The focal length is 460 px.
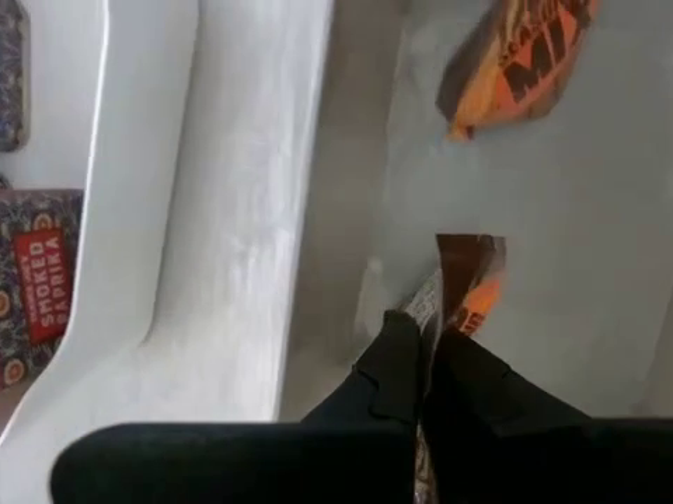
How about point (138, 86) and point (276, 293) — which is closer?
point (138, 86)

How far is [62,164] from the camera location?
0.700 feet

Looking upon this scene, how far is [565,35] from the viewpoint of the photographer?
0.121 m

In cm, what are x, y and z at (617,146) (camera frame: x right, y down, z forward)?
(10.8, -4.1, 16.5)

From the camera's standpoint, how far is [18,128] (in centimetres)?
20.8

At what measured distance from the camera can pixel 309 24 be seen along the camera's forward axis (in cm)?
18.6

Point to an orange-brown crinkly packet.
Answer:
[459,294]

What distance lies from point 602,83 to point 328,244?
124 mm

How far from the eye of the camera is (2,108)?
0.653ft

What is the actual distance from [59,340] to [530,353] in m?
0.180

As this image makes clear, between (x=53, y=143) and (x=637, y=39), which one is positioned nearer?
(x=637, y=39)

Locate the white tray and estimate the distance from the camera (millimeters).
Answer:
(129,210), 175 millimeters

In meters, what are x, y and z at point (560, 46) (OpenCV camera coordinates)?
(0.063, -0.058, 0.123)

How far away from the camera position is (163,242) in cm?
21.0

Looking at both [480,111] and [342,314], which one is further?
[342,314]

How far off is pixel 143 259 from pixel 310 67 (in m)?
0.105

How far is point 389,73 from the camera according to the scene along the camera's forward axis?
0.180 meters

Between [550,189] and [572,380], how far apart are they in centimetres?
8.0

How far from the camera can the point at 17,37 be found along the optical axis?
0.663 ft
